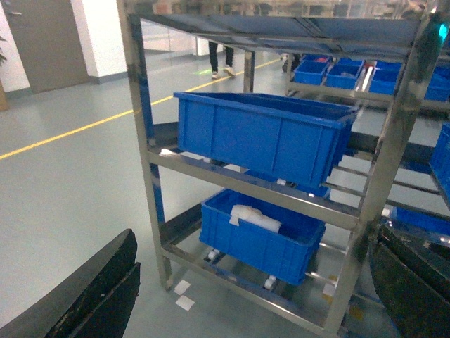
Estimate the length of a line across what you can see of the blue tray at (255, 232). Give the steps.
Physical span ≈ 41.4 cm
Endpoints: (202, 211), (312, 254)
Span in pixels = √((312 - 202)² + (254 - 211)²) = 118 px
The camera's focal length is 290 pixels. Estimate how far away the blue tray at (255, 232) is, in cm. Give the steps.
Depth = focal length · physical span / span in pixels = 290 · 41.4 / 118 = 101.7 cm
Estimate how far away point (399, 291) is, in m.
0.084
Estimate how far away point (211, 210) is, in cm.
103.4
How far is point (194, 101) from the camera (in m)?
0.800
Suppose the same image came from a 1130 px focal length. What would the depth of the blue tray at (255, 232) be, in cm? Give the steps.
Depth = focal length · physical span / span in pixels = 1130 · 41.4 / 118 = 396.5 cm
